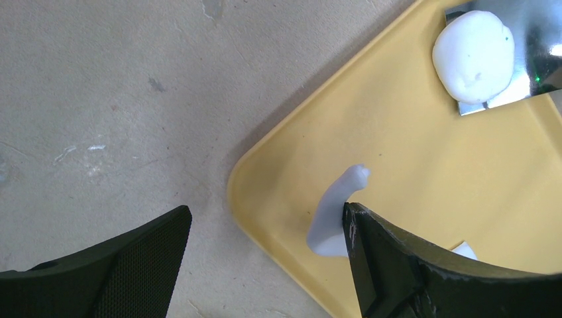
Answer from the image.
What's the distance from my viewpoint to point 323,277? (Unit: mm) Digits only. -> 212
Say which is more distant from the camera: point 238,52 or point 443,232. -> point 443,232
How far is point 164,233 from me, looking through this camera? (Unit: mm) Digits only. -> 109
